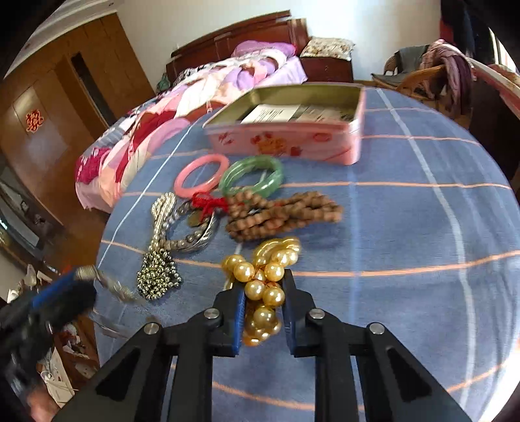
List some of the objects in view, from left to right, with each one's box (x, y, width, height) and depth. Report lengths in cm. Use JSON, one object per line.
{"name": "bed", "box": [75, 10, 234, 203], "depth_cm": 119.8}
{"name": "silver bracelet", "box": [159, 200, 60, 53], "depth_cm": 17.1}
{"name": "pink bangle", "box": [174, 154, 55, 44], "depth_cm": 21.6}
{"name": "pink rectangular tin box", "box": [203, 83, 163, 82], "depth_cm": 16.9}
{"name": "green jade bangle", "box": [219, 155, 64, 43], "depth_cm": 17.8}
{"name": "brown wooden bead bracelet", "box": [226, 190, 117, 52], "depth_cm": 14.9}
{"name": "white paper card", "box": [241, 105, 59, 18], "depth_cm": 30.7}
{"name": "brown wooden nightstand", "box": [300, 57, 54, 26], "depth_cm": 148.4}

